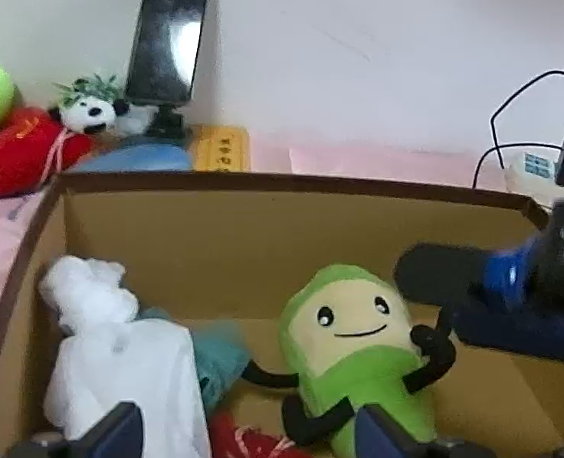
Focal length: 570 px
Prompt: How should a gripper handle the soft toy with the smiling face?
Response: It should grasp the toy gently around its body and avoid pulling on its thin limbs.

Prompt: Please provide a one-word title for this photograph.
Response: Toys

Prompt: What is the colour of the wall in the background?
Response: The wall in the background is white.

Prompt: Camera-to-stand near (170, 47) range in centimeters? No need to be exact. Leave out the unit.
Response: 56

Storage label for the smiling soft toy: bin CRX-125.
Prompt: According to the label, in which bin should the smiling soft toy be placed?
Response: Bin CRX-125

Prompt: what depth is the green smiling plush near (358, 348) at
In centimeters, please. No need to be exact. Leave out the unit.
Response: 27

Prompt: Could you check which is nearer to the camera, the small panda near (91, 116) or pixel (371, 422)?
Response: pixel (371, 422)

